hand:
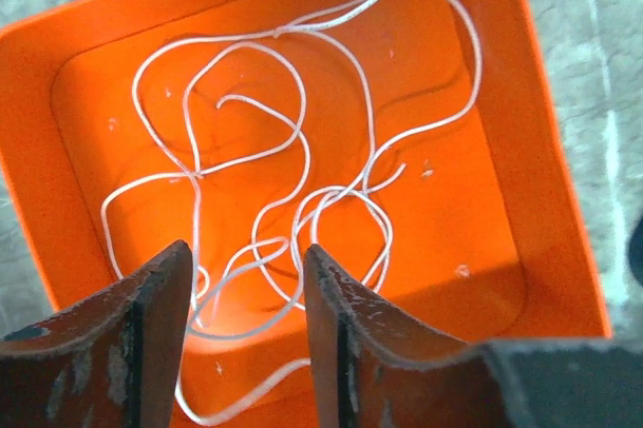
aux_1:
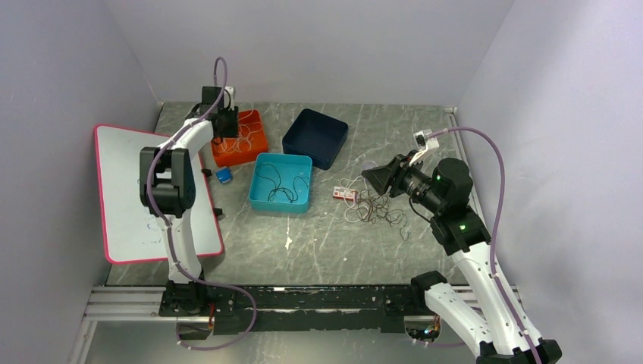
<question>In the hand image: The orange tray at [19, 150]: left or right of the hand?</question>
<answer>left</answer>
